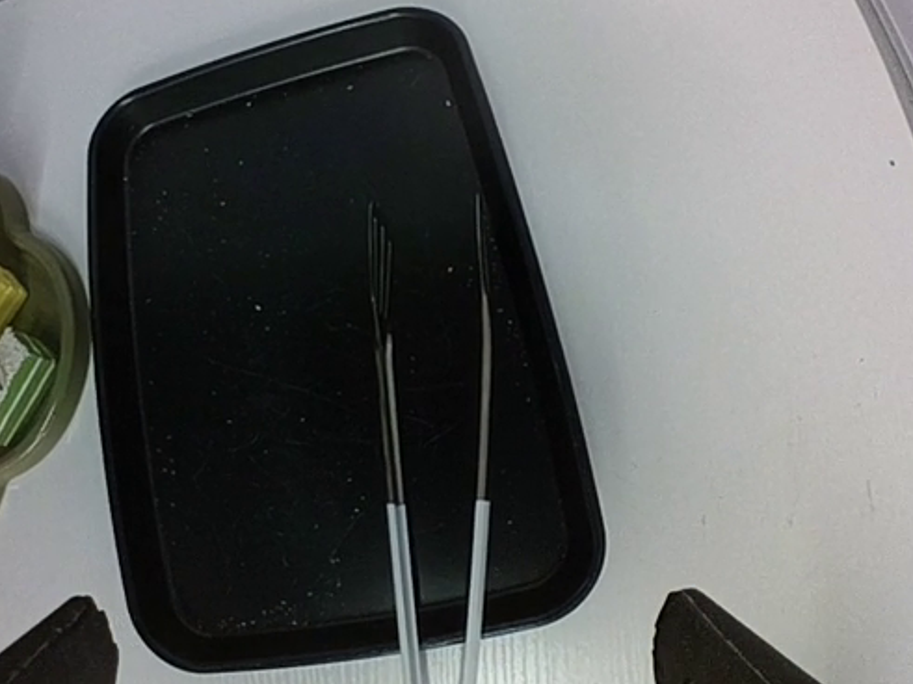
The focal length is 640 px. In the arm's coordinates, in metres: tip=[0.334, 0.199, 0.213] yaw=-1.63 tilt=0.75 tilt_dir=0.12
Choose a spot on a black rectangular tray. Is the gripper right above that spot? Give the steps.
Black rectangular tray: at (253, 242)
Spot straight below the gripper: (460, 539)
Offset right in the image ≈ -0.110 m
Offset up in the image ≈ 0.162 m
Image right, in the arm's axes = (cos(yaw), sin(yaw)) = (cos(-1.63), sin(-1.63)) = (-0.059, -0.998)
Image up, in the arm's axes = (-sin(yaw), cos(yaw)) = (0.998, -0.059)
Move = offset right × image right + offset up × image up = -0.110 × (-0.059, -0.998) + 0.162 × (0.998, -0.059) = (0.168, 0.100) m
Goal = tip + move = (0.334, 0.199) + (0.168, 0.100) = (0.502, 0.299) m
Length of the move = √(0.168² + 0.100²) = 0.196 m
Lined up (within 0.02 m)? 0.196 ≥ 0.02, so no
